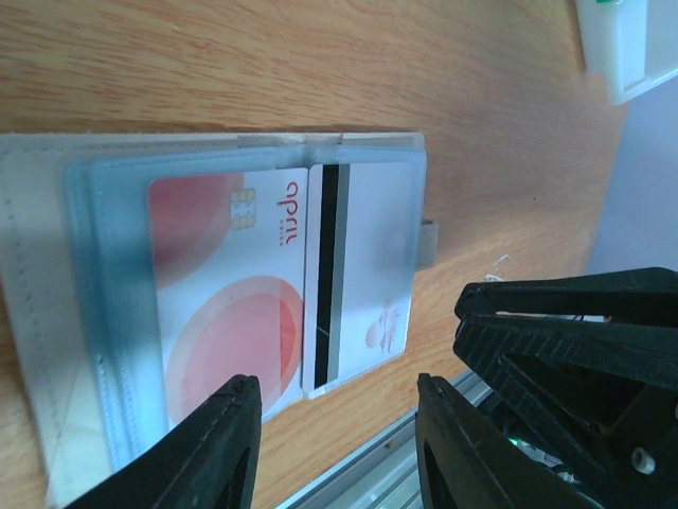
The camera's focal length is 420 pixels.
The gripper needs to line up with the card holder located at (32, 276); what side-to-side move does that take?
a) right 65mm b) left 65mm
Answer: b)
how far to strafe and how far to raise or lower to aim at the dark red card located at (228, 308)
a) left 32mm and up 4mm b) right 32mm and up 4mm
Answer: a)
Distance from the jaw tips to the dark red card located at (228, 308) along the approach axis?
a) 7mm b) 14mm c) 30mm
Answer: c)
What distance is the card holder located at (32, 276) from the camera at?
a) 86mm b) 142mm
Answer: a)
Compute the up-down displacement of the card holder located at (32, 276) from the gripper's pointing axis in the gripper's frame.
a) up 30mm b) down 30mm
Answer: a)
